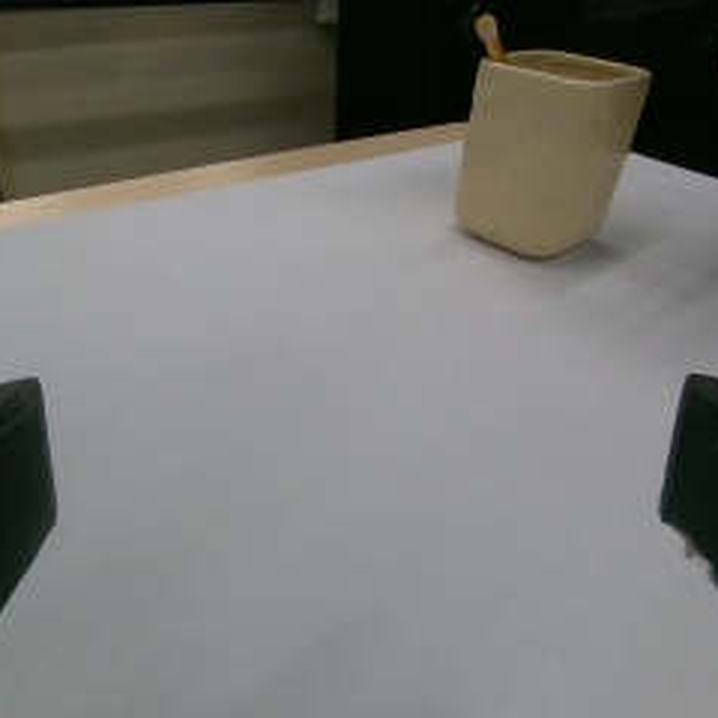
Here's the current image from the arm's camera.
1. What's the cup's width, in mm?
About 95 mm.
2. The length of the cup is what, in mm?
About 136 mm.
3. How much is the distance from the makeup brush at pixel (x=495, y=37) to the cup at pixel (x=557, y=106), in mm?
About 60 mm.
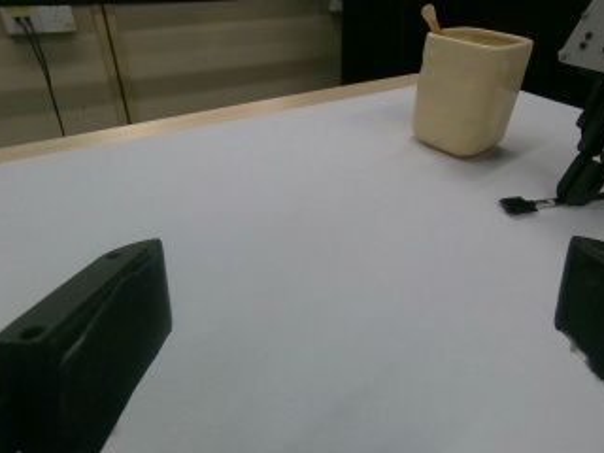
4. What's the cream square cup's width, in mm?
About 95 mm.
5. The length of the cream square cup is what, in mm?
About 138 mm.
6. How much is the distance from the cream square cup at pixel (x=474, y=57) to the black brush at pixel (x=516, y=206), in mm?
About 139 mm.
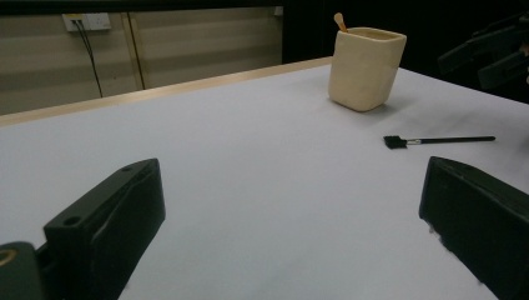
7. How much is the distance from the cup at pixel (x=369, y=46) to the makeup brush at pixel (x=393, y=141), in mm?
About 135 mm.
